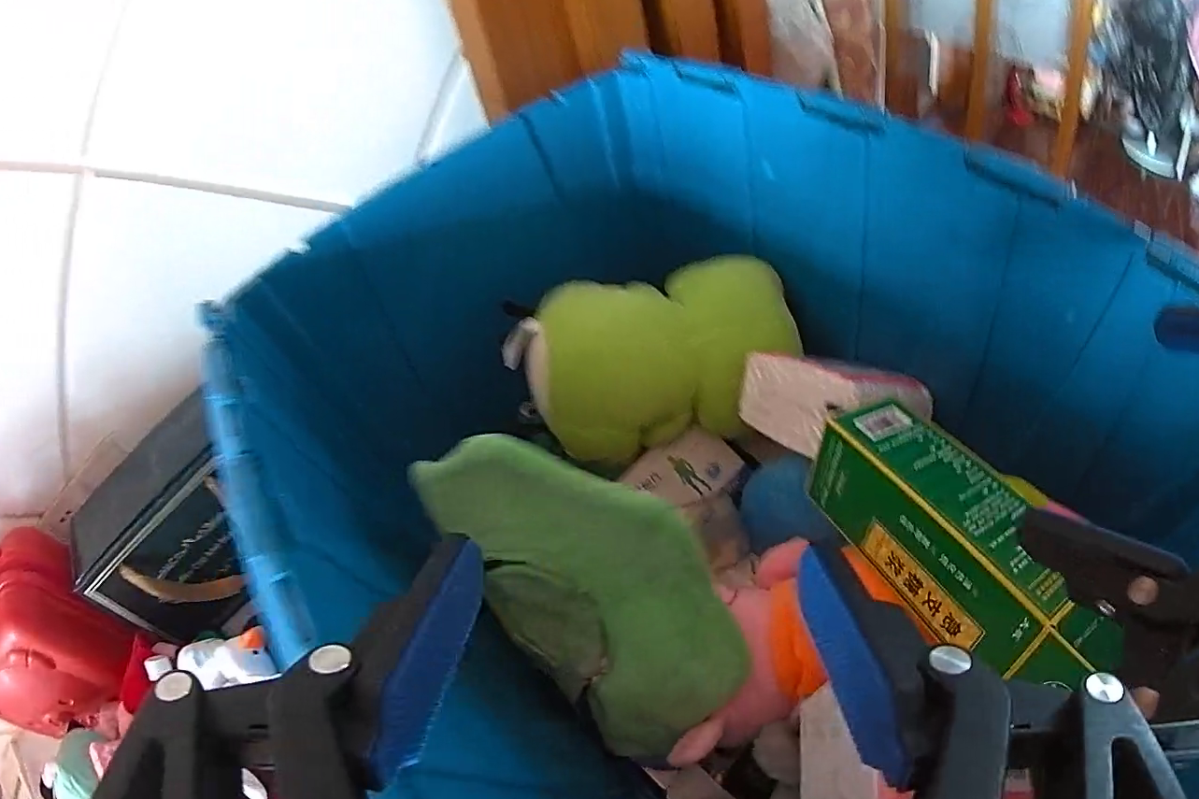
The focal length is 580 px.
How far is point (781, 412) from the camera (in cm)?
34.9
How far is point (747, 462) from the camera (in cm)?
39.4
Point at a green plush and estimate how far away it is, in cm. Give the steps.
Pixel: (628, 365)
Edges: (529, 385), (799, 339)
Apparent size = √((799 − 529)² + (385 − 339)²) = 274 px
Real size ≈ 18.2 cm
Depth = focal length × real size / apparent size = 580 × 18.2 / 274 = 38.5 cm
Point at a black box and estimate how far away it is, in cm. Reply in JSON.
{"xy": [150, 542], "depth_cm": 36.5}
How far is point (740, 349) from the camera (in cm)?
36.9
